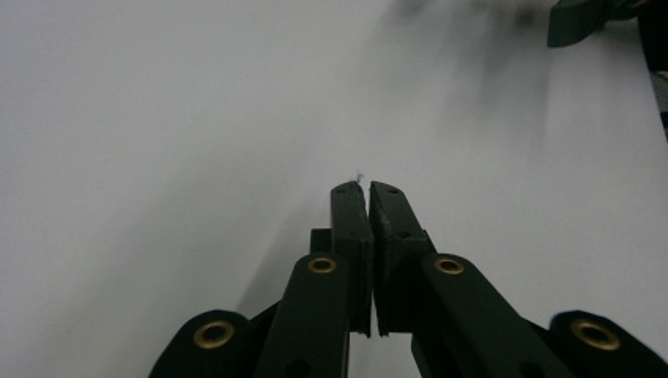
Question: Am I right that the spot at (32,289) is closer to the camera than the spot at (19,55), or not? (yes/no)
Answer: yes

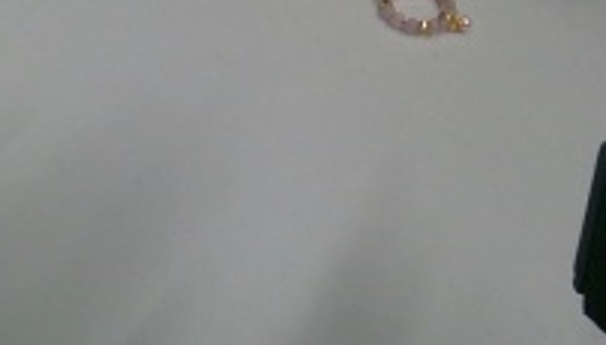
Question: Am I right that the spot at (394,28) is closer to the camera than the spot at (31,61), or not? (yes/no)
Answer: no

